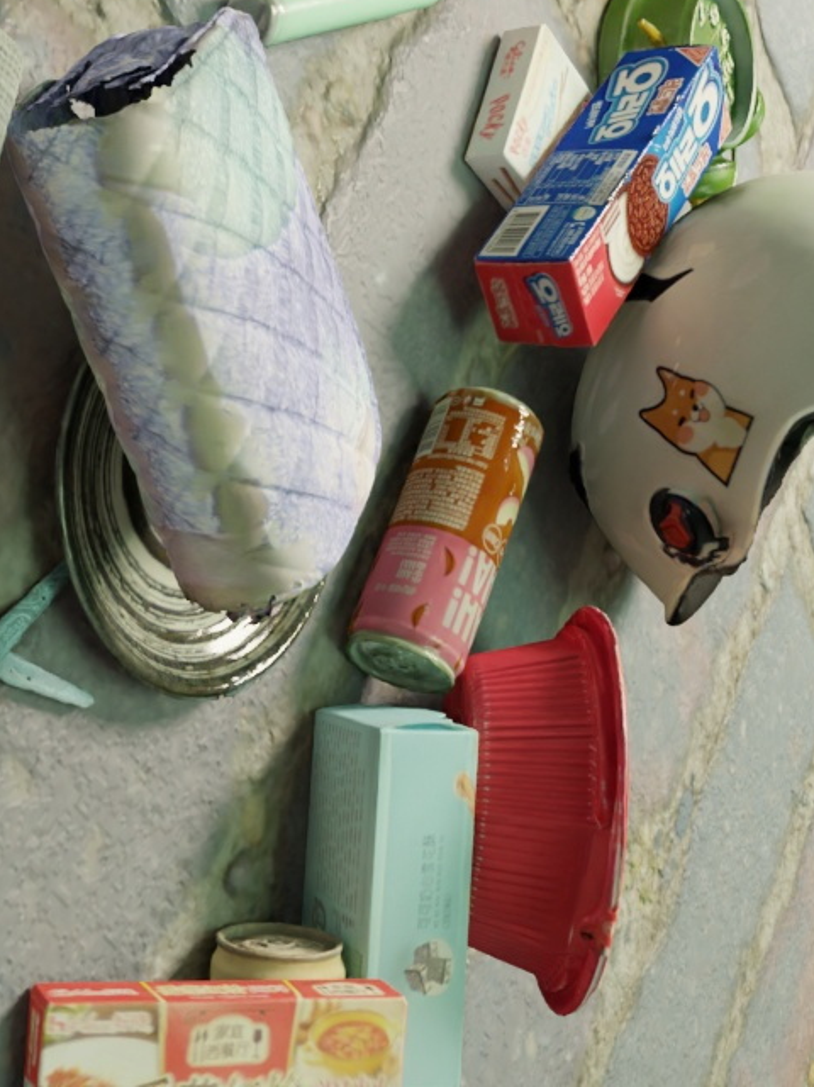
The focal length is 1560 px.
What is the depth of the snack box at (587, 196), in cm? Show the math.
Endpoints: (705, 45), (507, 343)
True span ≈ 19.0 cm
Apparent span = √((705 − 507)² + (343 − 45)²) = 358 px
Depth = focal length × true span ÷ apparent span = 1560 × 19.0 ÷ 358 = 82.8 cm
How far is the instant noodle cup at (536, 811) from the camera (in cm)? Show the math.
Endpoints: (528, 643), (567, 1015)
True span ≈ 18.0 cm
Apparent span = √((567 − 528)² + (1015 − 643)²) = 374 px
Depth = focal length × true span ÷ apparent span = 1560 × 18.0 ÷ 374 = 75.1 cm
